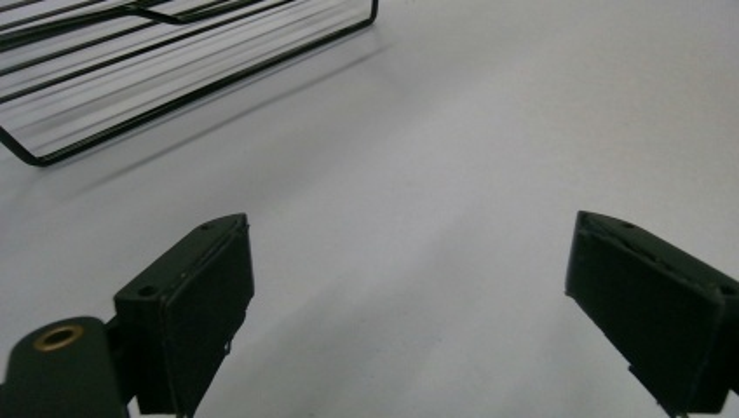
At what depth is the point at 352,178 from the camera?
0.168 meters

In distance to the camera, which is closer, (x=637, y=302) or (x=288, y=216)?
(x=637, y=302)

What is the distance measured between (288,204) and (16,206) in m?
0.110

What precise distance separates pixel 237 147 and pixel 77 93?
0.317 feet

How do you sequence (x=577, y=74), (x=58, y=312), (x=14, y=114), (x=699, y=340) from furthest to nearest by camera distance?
(x=577, y=74), (x=14, y=114), (x=58, y=312), (x=699, y=340)

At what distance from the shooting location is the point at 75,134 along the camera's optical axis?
0.581 feet

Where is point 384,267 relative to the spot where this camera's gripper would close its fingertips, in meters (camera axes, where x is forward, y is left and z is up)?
(0.030, 0.004, -0.015)

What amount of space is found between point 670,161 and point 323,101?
0.569 ft

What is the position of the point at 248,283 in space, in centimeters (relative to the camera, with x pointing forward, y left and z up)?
(8.9, 2.9, -1.7)

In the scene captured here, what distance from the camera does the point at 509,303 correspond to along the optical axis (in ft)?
0.448

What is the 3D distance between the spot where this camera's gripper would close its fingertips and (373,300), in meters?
0.035

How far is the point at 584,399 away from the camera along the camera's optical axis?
0.119 metres

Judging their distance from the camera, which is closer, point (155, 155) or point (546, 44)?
point (155, 155)

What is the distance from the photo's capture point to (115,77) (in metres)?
0.203

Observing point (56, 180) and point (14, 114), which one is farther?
point (14, 114)

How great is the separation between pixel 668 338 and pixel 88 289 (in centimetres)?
16.8

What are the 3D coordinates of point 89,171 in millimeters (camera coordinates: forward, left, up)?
(165, 123, 17)

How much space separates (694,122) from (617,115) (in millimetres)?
40

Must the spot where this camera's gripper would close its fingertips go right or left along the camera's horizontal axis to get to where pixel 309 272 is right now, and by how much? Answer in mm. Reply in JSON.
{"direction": "left", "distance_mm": 32}

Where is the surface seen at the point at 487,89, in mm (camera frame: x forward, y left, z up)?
(209, -65, 66)

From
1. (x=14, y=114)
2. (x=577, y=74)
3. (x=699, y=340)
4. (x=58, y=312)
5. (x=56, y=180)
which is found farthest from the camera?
(x=577, y=74)

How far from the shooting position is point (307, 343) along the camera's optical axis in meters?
0.126

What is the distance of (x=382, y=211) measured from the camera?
0.520 ft

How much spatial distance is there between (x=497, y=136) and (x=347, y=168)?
77 mm

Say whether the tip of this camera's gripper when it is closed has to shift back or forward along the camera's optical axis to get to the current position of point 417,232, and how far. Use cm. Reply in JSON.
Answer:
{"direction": "forward", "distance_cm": 3.9}

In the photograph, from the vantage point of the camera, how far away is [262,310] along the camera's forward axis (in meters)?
0.132

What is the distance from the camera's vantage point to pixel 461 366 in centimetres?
12.3
